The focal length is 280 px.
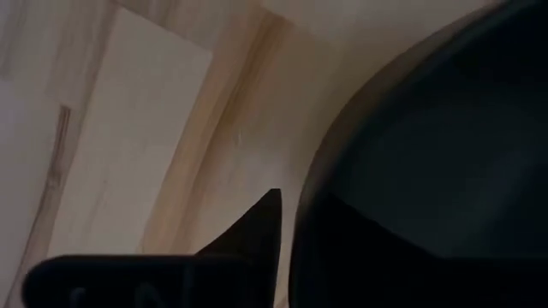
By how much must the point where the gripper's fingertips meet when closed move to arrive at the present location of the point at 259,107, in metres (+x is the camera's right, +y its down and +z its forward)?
(-0.018, -0.042, 0.019)

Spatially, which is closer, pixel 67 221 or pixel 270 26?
pixel 270 26

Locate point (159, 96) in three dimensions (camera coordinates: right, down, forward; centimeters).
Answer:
(-5.2, -2.7, 12.3)

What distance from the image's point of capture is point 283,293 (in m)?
0.175

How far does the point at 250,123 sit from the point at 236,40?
37 millimetres

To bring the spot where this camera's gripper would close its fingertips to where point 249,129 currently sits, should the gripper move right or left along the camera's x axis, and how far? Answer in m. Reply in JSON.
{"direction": "left", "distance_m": 0.023}

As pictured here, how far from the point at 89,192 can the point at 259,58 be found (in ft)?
0.351

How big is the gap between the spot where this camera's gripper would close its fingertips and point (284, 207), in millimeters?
42

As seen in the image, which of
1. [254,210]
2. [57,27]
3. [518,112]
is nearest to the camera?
[254,210]

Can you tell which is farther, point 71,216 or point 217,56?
point 71,216

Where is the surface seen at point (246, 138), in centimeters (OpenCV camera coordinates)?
(-1.4, -0.9, 13.4)

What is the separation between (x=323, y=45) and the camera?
12.0cm

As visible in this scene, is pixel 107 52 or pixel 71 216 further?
pixel 71 216

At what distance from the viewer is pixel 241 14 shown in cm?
11.3

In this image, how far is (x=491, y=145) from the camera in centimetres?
13.9

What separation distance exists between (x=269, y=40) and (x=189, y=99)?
44 mm

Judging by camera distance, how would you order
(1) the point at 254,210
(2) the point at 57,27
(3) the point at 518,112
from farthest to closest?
(3) the point at 518,112 > (2) the point at 57,27 > (1) the point at 254,210

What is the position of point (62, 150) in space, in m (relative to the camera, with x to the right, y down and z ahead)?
(-0.100, -0.003, 0.129)

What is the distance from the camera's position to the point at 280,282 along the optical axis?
0.172 m

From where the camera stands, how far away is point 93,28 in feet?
0.365

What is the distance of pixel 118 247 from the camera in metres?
0.152

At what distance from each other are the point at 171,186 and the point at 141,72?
5.6 cm

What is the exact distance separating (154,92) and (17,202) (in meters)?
0.092

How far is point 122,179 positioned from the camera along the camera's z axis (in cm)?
13.7

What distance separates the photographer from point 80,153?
0.131m

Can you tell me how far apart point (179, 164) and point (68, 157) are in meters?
0.051

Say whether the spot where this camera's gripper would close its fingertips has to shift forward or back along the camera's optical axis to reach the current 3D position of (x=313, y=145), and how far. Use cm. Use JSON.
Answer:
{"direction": "forward", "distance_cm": 2.8}
